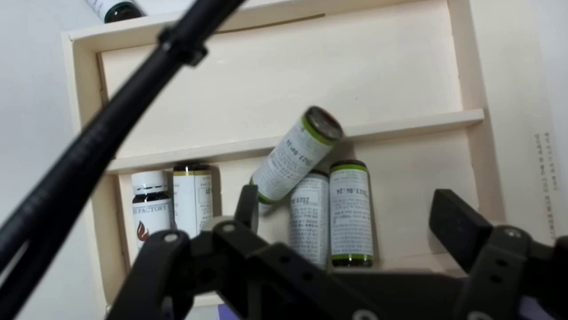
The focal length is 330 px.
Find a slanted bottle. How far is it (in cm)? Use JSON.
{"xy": [297, 155], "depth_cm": 18.4}
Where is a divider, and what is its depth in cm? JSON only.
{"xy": [422, 126], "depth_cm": 20.0}
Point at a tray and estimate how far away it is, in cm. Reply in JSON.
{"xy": [310, 75], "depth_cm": 22.2}
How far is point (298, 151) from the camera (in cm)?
18.2
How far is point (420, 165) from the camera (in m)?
0.217
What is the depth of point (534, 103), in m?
0.190
